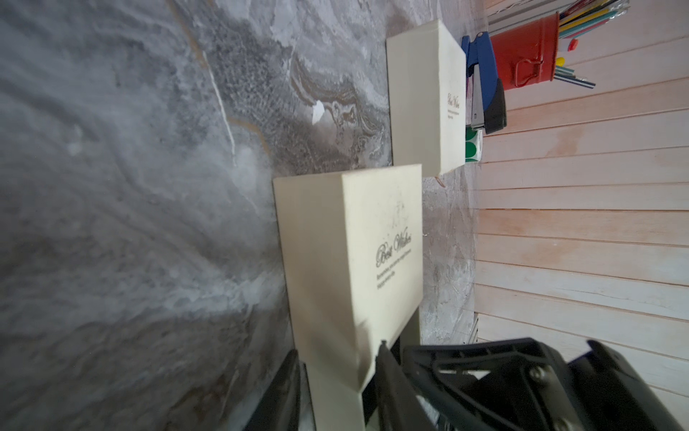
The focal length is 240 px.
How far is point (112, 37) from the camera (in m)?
0.059
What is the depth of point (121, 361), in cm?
6.2
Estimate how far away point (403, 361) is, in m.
0.136
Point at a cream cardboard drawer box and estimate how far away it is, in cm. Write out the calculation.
Location: (348, 216)
Endpoints: (346, 171), (368, 382)
Apparent size = √((368 - 346)² + (382 - 171)²) = 212 px
Real size ≈ 7.7 cm
Distance = focal length · real size / apparent size = 240 · 7.7 / 212 = 8.7 cm
